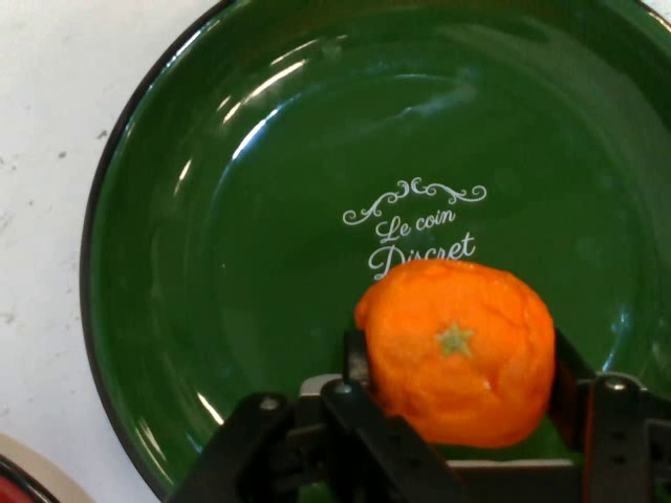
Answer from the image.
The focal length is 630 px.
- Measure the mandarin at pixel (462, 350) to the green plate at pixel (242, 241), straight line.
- I'd say 4 inches.
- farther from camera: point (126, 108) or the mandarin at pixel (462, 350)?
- I'd go with point (126, 108).
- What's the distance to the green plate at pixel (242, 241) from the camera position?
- Roughly 9 inches.
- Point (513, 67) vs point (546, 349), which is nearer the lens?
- The closer one is point (546, 349).
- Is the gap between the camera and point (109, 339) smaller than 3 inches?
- no
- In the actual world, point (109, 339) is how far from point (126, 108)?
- Close to 3 inches.
